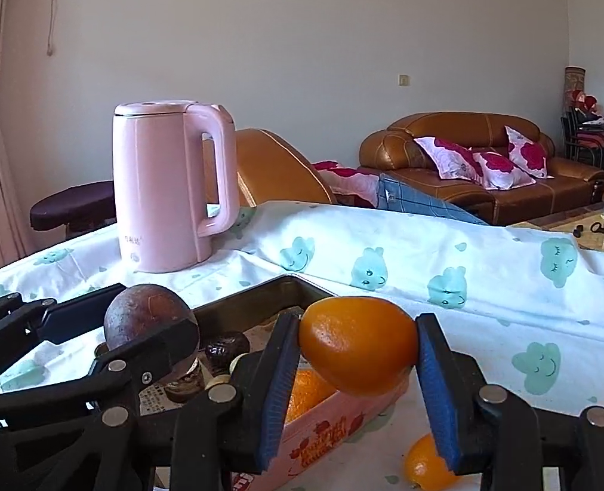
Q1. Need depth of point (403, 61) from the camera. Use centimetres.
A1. 245.4

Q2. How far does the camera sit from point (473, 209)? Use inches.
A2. 73.7

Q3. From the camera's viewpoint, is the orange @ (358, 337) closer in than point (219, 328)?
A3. Yes.

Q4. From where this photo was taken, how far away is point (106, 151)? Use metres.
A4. 1.981

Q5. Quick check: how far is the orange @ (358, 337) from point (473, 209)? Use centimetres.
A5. 201.1

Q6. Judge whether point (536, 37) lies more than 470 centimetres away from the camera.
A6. No.

